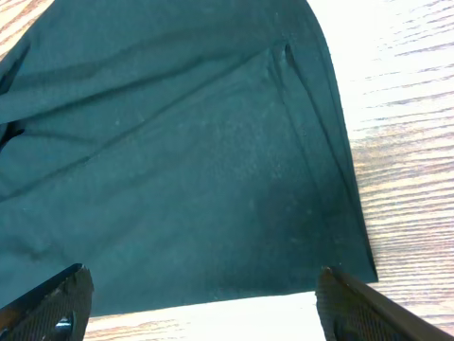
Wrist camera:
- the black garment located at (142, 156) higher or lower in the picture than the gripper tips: higher
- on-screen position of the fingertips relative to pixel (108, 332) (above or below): above
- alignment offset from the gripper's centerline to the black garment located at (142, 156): 5.2 centimetres left, 2.5 centimetres down
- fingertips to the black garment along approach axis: 16.4 centimetres
